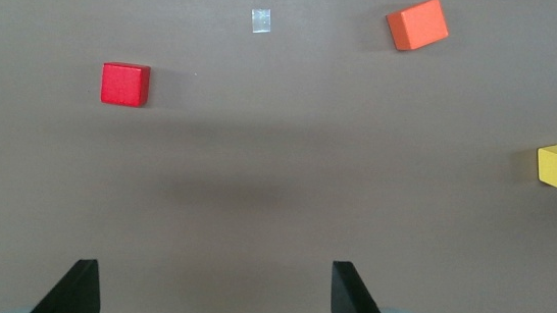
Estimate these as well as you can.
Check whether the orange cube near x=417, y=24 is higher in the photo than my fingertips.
Yes.
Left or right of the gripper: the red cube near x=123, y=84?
With the gripper as reference, the red cube near x=123, y=84 sits to the left.
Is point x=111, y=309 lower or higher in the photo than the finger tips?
Point x=111, y=309 is lower in the photo.
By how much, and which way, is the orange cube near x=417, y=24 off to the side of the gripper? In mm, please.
The left-right offset of the orange cube near x=417, y=24 with respect to the end effector is 226 mm right.
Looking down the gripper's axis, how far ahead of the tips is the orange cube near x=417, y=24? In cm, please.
The orange cube near x=417, y=24 lies ahead of the gripper tips, along the gripper axis, by 33.5 cm.
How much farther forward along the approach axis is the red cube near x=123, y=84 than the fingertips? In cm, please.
For the fingertips to be even with the red cube near x=123, y=84, the arm must advance 33.7 cm.
